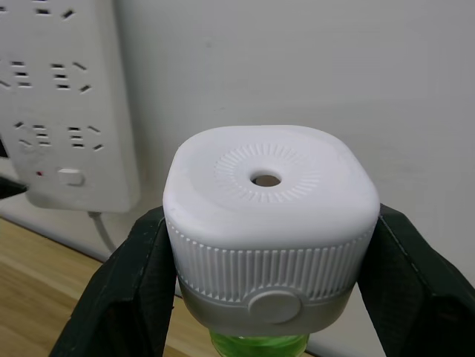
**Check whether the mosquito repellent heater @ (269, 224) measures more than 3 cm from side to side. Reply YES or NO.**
YES

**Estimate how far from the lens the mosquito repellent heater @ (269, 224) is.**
Somewhere near 6.4 cm.

